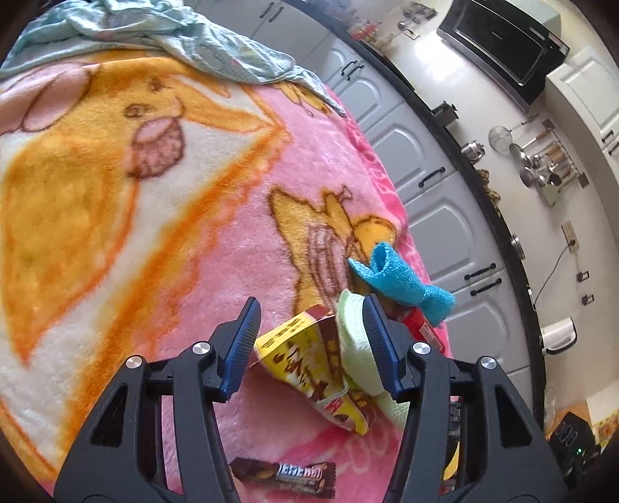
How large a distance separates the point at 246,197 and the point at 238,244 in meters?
0.046

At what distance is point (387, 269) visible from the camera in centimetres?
20.0

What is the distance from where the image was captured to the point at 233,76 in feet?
0.840

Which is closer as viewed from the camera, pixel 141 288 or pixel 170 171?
pixel 141 288

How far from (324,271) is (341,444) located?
0.153 m

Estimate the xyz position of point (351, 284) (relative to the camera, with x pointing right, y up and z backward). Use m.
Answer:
(0.041, -0.038, -0.231)

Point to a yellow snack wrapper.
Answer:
(298, 356)

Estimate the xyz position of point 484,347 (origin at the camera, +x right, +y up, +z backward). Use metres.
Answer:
(0.644, -0.371, -0.641)

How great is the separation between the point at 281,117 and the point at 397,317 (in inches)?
11.37

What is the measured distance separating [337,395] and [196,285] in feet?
0.376

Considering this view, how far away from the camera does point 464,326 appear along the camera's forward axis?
2.331ft

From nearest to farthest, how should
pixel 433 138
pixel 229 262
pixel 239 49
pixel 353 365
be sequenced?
1. pixel 353 365
2. pixel 229 262
3. pixel 239 49
4. pixel 433 138

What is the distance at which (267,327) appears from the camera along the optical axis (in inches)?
6.01

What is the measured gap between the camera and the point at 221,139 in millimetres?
200

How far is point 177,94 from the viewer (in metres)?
0.184

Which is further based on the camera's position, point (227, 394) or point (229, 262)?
point (229, 262)

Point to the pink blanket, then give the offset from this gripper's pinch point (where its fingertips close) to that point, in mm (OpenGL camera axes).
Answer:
[232,240], offset (-54, 39, -34)

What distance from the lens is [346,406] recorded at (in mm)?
137

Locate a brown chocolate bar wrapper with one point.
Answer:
[282,478]

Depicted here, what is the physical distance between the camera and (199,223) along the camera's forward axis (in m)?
0.152
